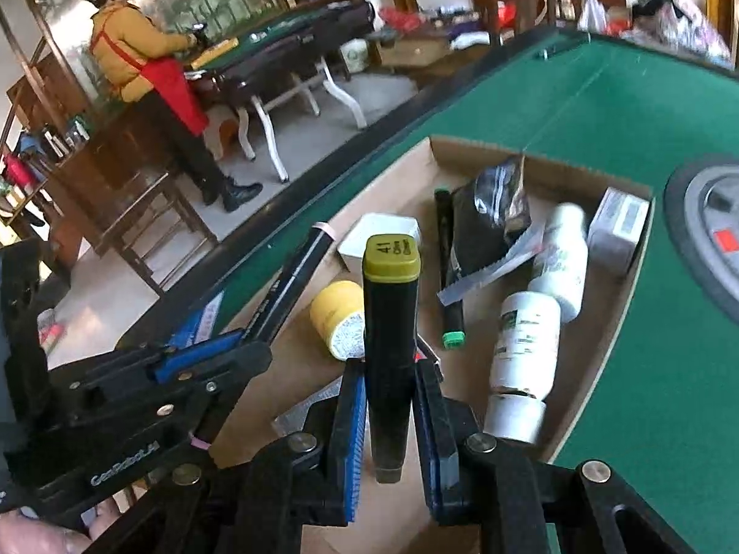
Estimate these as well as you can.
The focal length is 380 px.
what is distance of the yellow roll at x=337, y=317 to the camera
A: 363 mm
B: 663 mm
C: 108 mm
D: 198 mm
D
How far into the scene is the green felt table at x=665, y=461, counting from the camera?
A: 67 mm
B: 131 mm
B
Estimate the camera's range to the yellow-green cap at x=392, y=260.
A: 43 mm
B: 184 mm
C: 89 mm
D: 21 mm
C
distance camera the black pouch at x=491, y=216
A: 213 mm
B: 142 mm
A
Tell me how wide the yellow-green cap at x=392, y=260 is.
A: 14 mm
B: 64 mm
C: 29 mm
A
